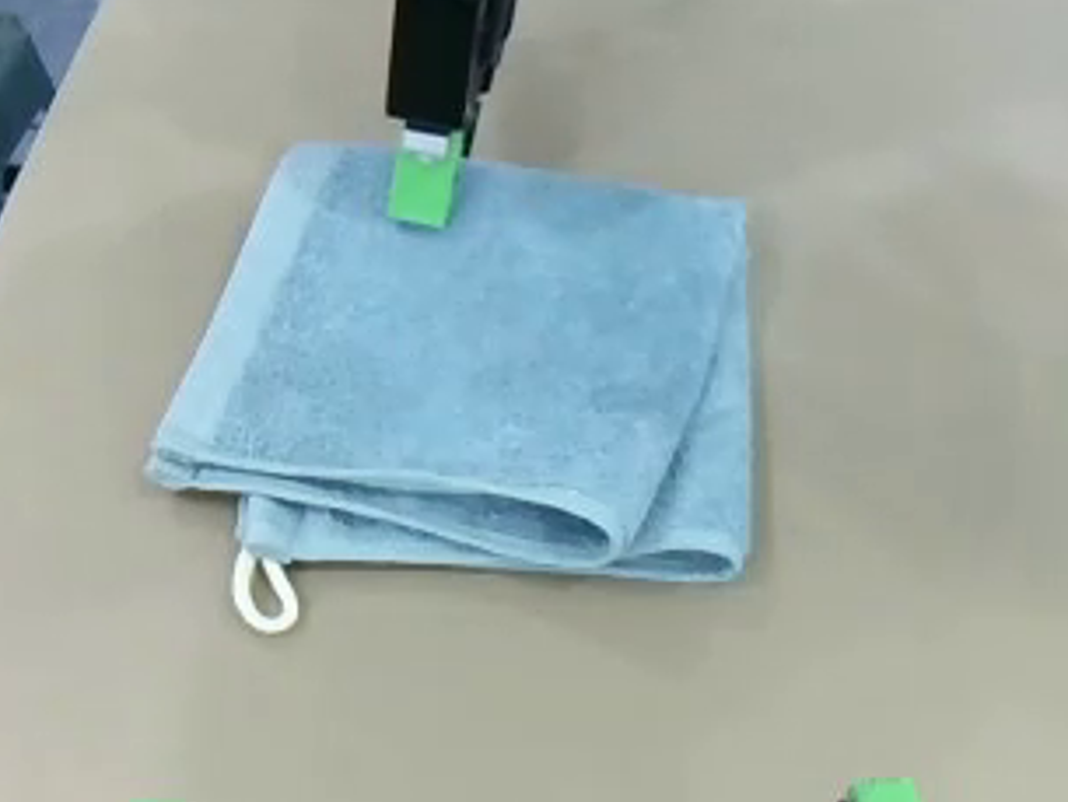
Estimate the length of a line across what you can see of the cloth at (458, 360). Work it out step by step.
Real span ~ 19.7 cm
Opposite edges: (199, 349), (748, 373)
Apparent span = sqrt((748 - 199)**2 + (373 - 349)**2) = 550 px
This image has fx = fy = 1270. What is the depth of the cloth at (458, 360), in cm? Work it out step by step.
Distance from the camera = focal length * real span / apparent span = 1270 * 19.7 / 550 = 45.5 cm
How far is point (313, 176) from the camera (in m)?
0.49
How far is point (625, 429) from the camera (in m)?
0.44
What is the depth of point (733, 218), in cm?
48.2
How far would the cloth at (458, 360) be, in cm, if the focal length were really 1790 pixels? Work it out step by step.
Distance from the camera = focal length * real span / apparent span = 1790 * 19.7 / 550 = 64.1 cm
